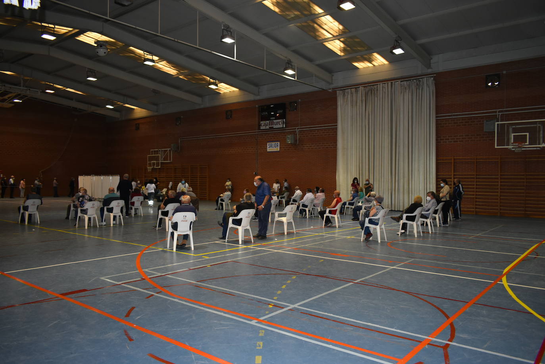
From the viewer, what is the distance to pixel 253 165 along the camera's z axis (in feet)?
71.3

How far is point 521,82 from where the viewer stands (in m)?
13.9

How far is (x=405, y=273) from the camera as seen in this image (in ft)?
18.8

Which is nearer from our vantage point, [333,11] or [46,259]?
[46,259]

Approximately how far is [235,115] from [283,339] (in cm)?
1992

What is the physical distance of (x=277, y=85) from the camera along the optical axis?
66.6ft

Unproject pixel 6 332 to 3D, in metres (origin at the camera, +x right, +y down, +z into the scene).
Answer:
(-2.43, 1.38, 3.44)

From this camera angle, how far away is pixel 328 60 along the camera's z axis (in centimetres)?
1680

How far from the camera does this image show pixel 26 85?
23.5m

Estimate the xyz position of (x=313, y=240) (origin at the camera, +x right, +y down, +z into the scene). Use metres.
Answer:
(0.99, 1.39, 8.98)

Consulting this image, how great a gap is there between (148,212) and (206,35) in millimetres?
7702

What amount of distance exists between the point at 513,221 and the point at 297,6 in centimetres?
1030

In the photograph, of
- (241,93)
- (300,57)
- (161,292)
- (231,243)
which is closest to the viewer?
(161,292)

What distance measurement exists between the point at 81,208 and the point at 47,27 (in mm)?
8645

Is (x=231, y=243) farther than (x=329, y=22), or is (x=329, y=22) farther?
(x=329, y=22)

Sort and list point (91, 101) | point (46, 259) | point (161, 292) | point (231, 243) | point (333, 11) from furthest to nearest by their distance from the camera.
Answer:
point (91, 101) → point (333, 11) → point (231, 243) → point (46, 259) → point (161, 292)

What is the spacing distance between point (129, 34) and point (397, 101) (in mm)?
11609

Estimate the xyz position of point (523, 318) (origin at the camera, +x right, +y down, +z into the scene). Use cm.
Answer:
(258, 140, 386)

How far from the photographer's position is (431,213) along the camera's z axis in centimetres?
1026

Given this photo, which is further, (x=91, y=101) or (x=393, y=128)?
(x=91, y=101)

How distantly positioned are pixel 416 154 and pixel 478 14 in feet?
18.7

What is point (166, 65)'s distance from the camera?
18.8 metres

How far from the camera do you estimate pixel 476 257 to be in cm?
697
